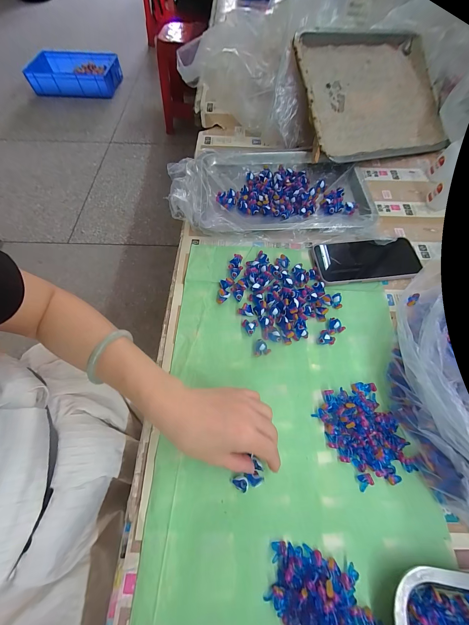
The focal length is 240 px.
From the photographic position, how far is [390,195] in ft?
1.532

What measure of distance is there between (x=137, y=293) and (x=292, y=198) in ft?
3.288

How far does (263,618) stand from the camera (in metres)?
0.220

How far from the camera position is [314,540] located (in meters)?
0.242

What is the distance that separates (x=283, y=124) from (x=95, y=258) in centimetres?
121.6

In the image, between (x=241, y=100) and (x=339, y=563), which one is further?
(x=241, y=100)

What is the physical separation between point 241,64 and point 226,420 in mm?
603

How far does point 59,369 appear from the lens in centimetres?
34.3

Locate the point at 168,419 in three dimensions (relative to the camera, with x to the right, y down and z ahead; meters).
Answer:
(-0.059, 0.096, 0.218)

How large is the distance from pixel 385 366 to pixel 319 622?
0.842 ft

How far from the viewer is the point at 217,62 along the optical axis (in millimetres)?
498

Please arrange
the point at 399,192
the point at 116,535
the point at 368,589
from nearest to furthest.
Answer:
1. the point at 368,589
2. the point at 116,535
3. the point at 399,192

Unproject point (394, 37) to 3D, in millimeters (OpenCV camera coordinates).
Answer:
(346, -596, 529)

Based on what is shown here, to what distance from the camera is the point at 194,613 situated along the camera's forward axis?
0.220 m

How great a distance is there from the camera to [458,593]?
0.224 metres

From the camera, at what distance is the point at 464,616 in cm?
21.6

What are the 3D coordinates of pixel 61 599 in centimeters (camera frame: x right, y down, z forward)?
(-19.3, 32.2, 27.3)

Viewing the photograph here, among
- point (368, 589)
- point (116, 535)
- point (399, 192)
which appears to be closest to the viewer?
point (368, 589)

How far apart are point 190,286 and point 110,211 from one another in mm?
1505

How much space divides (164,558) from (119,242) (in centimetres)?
144.8

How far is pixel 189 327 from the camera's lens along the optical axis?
33.7 centimetres

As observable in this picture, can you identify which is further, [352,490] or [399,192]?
[399,192]
